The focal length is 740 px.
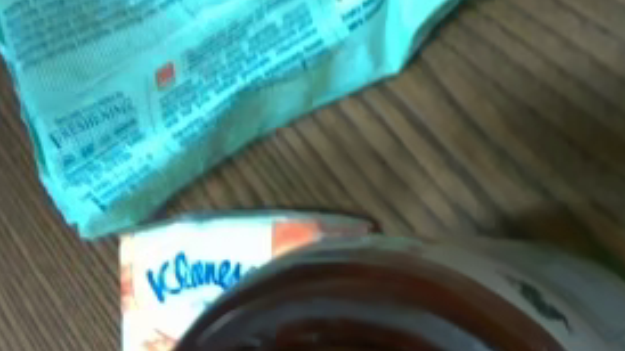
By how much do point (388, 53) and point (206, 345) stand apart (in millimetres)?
92

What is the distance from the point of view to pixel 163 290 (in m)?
0.17

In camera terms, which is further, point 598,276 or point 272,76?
point 272,76

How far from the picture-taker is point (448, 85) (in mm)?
163

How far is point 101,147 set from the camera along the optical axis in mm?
175

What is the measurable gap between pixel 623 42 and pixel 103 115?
11.6cm

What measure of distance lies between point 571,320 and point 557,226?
0.07 m

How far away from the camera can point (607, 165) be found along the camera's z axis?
14.4 centimetres

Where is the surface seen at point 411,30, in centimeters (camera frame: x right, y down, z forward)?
(2.1, -3.0, 15.2)

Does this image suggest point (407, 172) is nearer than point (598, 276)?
No

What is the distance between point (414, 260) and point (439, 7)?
0.08 metres

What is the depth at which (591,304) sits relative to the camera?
93mm

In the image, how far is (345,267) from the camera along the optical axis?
7.9cm

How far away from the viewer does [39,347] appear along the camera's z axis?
0.728 feet

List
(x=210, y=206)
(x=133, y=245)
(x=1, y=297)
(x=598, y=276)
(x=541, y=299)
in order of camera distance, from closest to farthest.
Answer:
(x=541, y=299) < (x=598, y=276) < (x=133, y=245) < (x=210, y=206) < (x=1, y=297)

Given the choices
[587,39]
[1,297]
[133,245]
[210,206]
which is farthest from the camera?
[1,297]

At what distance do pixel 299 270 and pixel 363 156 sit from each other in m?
0.09

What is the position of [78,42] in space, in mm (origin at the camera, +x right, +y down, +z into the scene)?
(-53, -31, 180)

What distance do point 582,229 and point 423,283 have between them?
0.275 ft

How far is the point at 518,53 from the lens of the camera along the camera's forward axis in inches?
6.11

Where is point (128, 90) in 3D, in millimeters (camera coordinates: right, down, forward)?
(-41, -20, 176)

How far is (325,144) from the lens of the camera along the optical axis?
179 mm

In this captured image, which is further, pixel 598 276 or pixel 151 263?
pixel 151 263
